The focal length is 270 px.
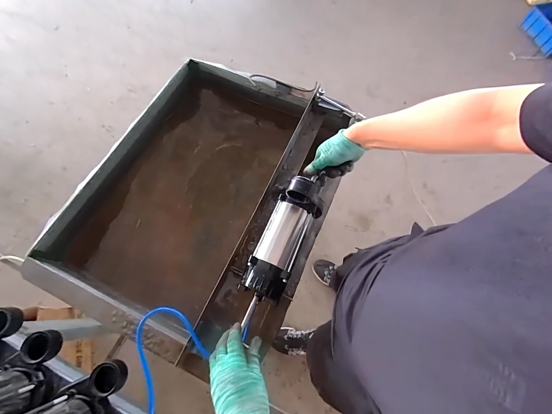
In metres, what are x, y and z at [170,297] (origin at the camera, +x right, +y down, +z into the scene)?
(-0.278, 0.236, 0.713)

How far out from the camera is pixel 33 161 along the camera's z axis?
1624mm

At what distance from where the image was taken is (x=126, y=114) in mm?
1792

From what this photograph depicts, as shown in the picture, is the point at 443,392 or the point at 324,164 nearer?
the point at 443,392

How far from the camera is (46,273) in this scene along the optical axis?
0.605 meters

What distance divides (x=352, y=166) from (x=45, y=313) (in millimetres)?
1260

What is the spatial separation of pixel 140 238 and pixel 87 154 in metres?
1.285

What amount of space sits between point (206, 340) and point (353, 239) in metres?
1.074

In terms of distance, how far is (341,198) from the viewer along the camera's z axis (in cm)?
156.5

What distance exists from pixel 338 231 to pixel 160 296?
101.4cm

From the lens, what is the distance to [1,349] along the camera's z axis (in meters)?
0.540

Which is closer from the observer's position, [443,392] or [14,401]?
[443,392]

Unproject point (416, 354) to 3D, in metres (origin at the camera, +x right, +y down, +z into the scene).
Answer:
(0.132, 0.139, 0.259)

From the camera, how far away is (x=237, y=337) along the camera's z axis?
0.463 meters

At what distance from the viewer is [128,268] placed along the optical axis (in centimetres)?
70.8

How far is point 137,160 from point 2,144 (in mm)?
1563

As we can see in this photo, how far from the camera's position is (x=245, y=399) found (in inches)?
15.99

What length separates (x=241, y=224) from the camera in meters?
0.728

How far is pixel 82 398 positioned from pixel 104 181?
473mm

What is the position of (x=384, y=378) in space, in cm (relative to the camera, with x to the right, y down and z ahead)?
(11.3, 17.8, 28.7)

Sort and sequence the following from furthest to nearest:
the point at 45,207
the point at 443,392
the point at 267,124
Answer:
the point at 45,207
the point at 267,124
the point at 443,392

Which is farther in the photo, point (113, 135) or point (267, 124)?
point (113, 135)

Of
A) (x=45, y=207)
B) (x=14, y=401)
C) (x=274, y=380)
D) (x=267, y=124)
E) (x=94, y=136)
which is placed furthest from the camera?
(x=94, y=136)
